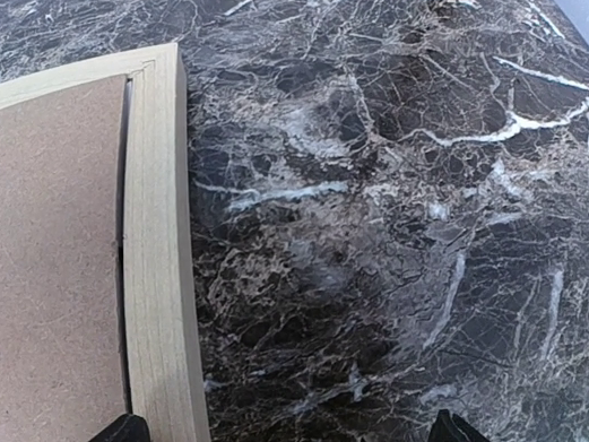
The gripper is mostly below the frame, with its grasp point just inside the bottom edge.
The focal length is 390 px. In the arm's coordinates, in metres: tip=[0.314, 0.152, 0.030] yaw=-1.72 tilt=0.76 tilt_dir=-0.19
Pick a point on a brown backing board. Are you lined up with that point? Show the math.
Brown backing board: at (27, 364)
Where the gripper would land if lowered vertically: (283, 423)
Error right in the image ~ -0.088 m
Error up in the image ~ 0.014 m
Image right, in the arm's axes = (cos(yaw), sin(yaw)) = (cos(-1.72), sin(-1.72)) = (-0.149, -0.989)
Image up, in the arm's axes = (-sin(yaw), cos(yaw)) = (0.989, -0.149)
Move = error right * image right + error up * image up = -0.088 * (-0.149, -0.989) + 0.014 * (0.989, -0.149) = (0.027, 0.085) m
Target = tip + move = (0.314, 0.152) + (0.027, 0.085) = (0.341, 0.237) m
Length of the move = sqrt(0.027**2 + 0.085**2) = 0.089 m
Lined up (within 0.02 m)? 0.089 >= 0.02, so no
